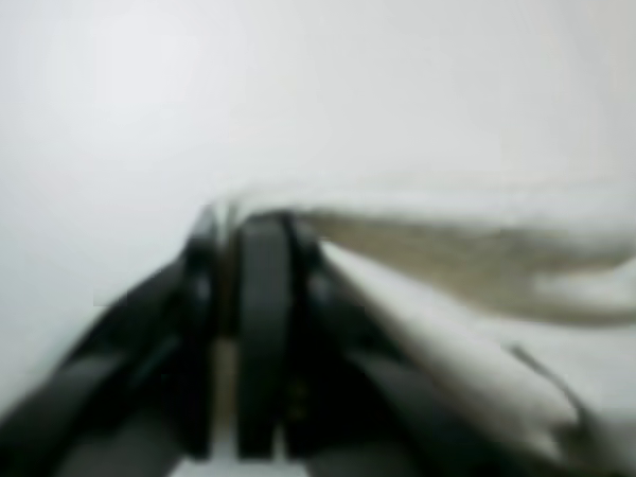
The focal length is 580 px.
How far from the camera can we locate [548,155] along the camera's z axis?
293 mm

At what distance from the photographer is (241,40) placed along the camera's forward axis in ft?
0.730

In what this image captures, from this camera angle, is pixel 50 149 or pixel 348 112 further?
pixel 348 112

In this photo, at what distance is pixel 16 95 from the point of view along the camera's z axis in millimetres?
182

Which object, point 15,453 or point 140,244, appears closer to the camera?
point 15,453

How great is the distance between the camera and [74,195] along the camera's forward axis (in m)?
0.189

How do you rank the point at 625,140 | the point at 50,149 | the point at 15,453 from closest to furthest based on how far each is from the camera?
the point at 15,453
the point at 50,149
the point at 625,140

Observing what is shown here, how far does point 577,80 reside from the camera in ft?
1.008

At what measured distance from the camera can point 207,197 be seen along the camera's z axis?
211 millimetres

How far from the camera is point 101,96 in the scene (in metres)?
0.196

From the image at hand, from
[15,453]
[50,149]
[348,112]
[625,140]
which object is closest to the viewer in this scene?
[15,453]

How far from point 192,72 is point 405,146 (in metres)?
0.095

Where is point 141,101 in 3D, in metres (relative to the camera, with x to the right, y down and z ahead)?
(-0.063, -0.049, 0.202)

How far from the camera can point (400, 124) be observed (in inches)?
10.02

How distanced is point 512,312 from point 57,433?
0.642 ft

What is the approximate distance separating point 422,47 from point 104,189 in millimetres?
151

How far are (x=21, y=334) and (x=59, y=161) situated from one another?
0.195ft

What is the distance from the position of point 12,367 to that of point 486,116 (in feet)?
0.733

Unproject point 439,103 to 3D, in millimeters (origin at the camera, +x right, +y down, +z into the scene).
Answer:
(51, -58, 265)

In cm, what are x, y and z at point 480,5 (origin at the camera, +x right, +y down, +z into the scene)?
(7.1, -10.4, 28.1)

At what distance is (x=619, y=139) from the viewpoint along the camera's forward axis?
1.041 ft
